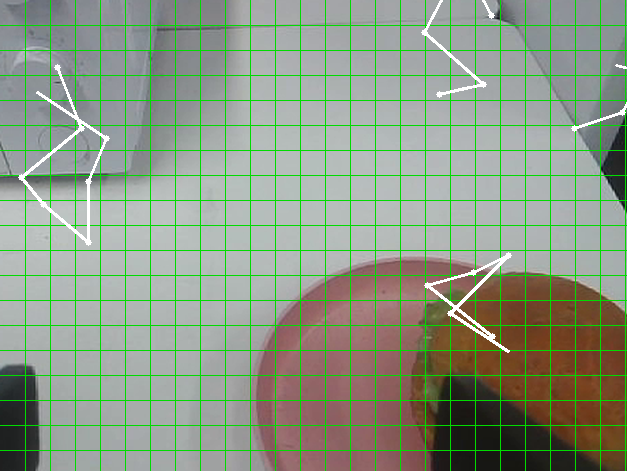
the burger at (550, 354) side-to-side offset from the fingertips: 13.8 centimetres to the right
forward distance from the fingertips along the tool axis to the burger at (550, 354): 16.0 centimetres
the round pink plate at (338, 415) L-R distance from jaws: 5.9 centimetres to the right
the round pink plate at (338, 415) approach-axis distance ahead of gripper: 22.5 centimetres
